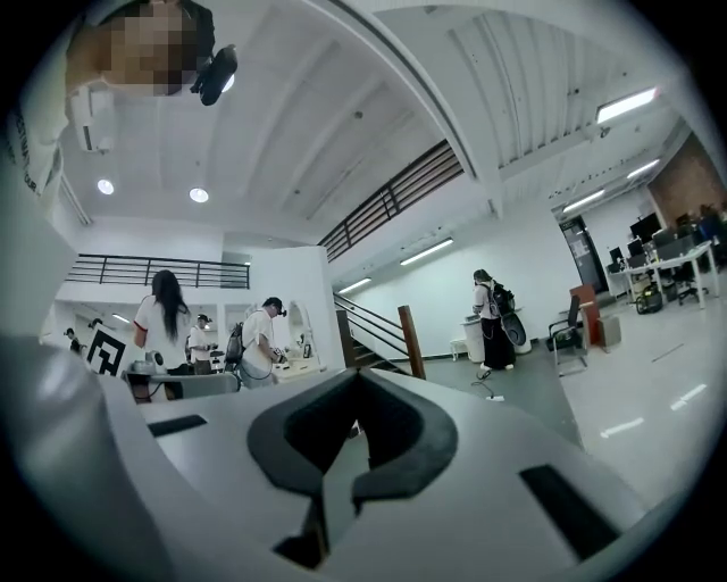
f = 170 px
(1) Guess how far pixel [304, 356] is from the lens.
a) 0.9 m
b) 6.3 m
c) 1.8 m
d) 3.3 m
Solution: c) 1.8 m
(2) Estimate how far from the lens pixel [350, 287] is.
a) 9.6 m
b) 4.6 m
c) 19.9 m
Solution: b) 4.6 m
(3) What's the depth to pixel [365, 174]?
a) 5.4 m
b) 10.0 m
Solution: a) 5.4 m
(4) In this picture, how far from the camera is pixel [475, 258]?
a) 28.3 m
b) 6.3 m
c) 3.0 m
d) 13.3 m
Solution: c) 3.0 m
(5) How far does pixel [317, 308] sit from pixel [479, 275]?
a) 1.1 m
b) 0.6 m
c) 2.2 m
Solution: c) 2.2 m
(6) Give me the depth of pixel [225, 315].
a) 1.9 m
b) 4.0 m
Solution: b) 4.0 m
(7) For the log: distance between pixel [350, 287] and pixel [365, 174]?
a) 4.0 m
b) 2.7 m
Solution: a) 4.0 m
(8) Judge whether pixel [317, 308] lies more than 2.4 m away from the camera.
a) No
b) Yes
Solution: a) No
